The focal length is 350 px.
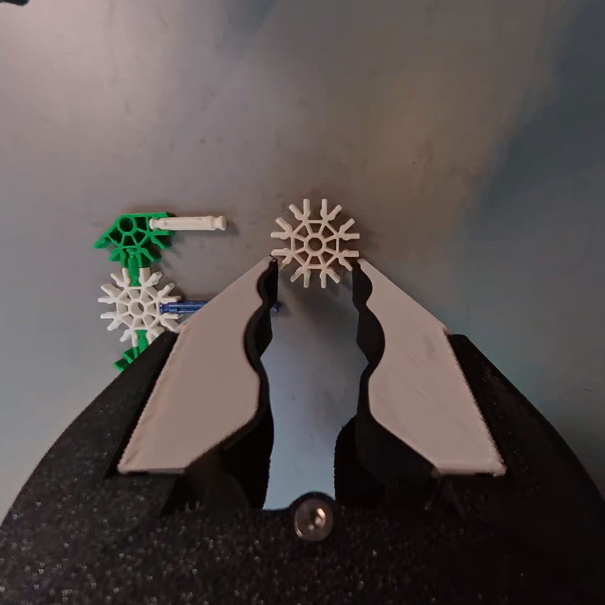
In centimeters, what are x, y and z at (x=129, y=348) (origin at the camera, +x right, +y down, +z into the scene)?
(-8.5, 2.3, 17.7)

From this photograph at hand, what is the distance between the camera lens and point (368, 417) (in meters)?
0.073

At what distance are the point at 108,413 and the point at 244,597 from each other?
0.154 ft

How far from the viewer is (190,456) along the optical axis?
66 mm

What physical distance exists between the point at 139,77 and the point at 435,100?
0.122 meters

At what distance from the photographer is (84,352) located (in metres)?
0.180

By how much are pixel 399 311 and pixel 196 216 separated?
10.3 centimetres

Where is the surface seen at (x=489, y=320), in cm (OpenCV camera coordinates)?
(8.5, 0.8, 15.1)

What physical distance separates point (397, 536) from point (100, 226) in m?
0.171

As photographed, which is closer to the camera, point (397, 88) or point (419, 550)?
point (419, 550)

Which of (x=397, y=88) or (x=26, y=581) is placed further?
(x=397, y=88)

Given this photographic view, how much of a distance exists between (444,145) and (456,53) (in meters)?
0.033

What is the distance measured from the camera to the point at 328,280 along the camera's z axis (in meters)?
0.157

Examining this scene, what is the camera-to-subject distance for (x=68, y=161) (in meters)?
0.160

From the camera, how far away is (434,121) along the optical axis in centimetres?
13.7

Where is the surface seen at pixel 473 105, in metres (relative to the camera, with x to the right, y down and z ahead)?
(0.069, -0.078, 0.134)

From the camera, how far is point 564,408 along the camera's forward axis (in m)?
0.155

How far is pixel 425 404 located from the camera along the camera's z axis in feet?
0.242

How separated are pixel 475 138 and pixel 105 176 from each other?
6.28 inches

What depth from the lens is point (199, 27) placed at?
141 mm
